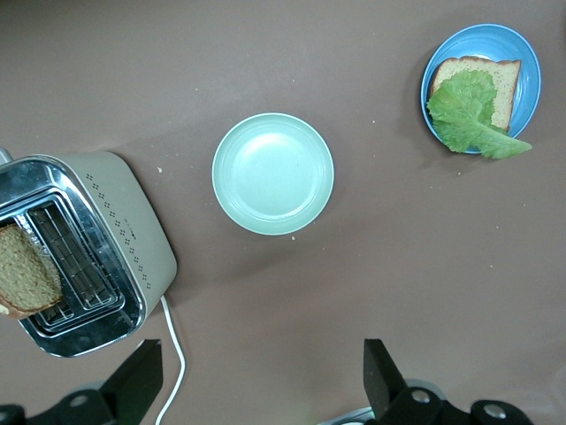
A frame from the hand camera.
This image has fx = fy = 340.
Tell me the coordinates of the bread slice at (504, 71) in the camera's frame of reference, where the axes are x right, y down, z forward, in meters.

[0.351, -0.232, 0.545]

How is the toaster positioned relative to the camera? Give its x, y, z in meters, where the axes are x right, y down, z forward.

[-0.239, -0.012, 0.398]

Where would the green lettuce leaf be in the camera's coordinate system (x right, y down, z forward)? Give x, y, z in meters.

[0.273, -0.171, 0.531]

